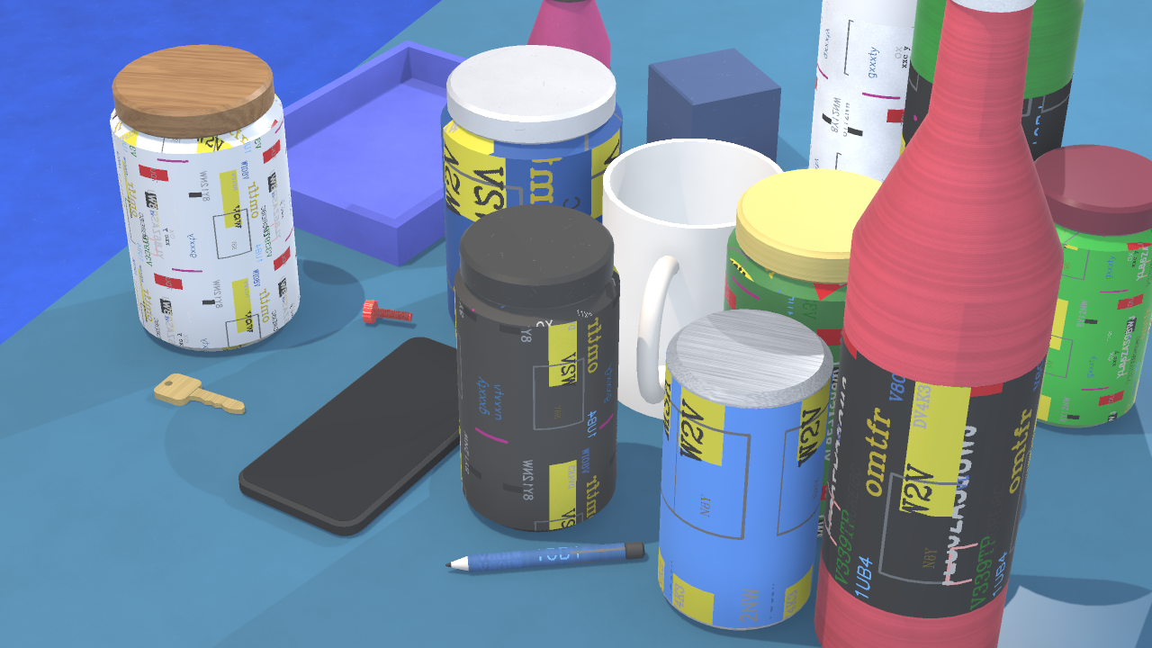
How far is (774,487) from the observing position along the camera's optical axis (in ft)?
2.41

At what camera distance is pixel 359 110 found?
1.17 metres

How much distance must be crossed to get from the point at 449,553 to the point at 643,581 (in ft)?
0.28

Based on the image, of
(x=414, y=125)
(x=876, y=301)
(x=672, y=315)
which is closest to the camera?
(x=876, y=301)

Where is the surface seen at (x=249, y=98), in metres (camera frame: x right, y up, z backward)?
(-0.155, 0.107, -0.887)

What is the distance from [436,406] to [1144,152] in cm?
49.4

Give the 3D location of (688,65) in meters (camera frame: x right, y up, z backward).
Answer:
(0.066, 0.152, -1.099)

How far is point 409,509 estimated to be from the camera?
845 millimetres

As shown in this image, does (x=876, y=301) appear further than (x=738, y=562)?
No

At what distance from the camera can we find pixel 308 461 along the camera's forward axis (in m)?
0.86

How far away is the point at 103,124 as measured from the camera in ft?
8.41

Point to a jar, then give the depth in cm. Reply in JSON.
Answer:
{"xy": [537, 366], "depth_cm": 77.5}

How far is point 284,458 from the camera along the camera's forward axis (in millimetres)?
862

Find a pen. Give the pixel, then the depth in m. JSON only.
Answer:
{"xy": [550, 557], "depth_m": 0.808}

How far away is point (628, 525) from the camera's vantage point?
0.84 metres

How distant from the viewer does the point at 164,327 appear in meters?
0.94

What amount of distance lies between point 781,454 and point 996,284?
0.399 ft

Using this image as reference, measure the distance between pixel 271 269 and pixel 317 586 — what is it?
0.651ft

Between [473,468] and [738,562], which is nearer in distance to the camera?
[738,562]
